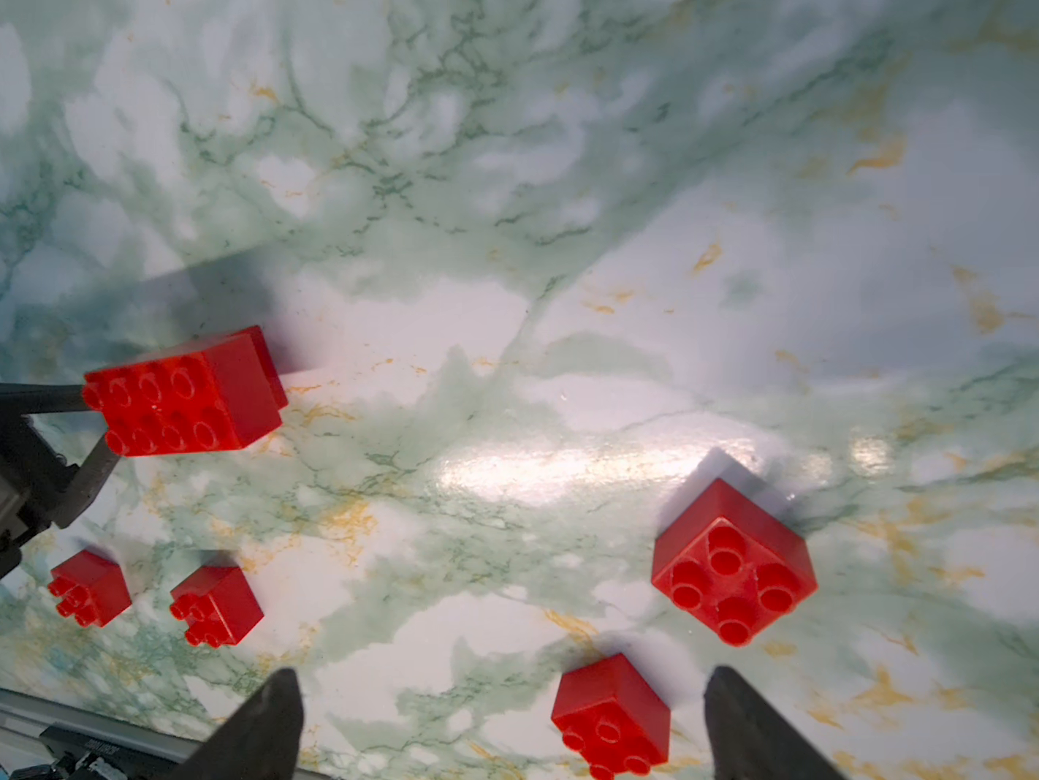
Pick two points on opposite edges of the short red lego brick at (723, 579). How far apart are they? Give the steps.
Real size ≈ 3.5 cm
Edges: (695, 617), (773, 516)
Apparent size = √((773 - 695)² + (617 - 516)²) = 128 px
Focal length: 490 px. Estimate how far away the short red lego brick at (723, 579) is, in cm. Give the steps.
Distance = focal length · real size / apparent size = 490 · 3.5 / 128 = 13.4 cm
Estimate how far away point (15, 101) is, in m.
0.184
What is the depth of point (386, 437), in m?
0.182
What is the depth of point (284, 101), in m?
0.147
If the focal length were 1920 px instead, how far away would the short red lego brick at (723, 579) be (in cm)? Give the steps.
Distance = focal length · real size / apparent size = 1920 · 3.5 / 128 = 52.5 cm
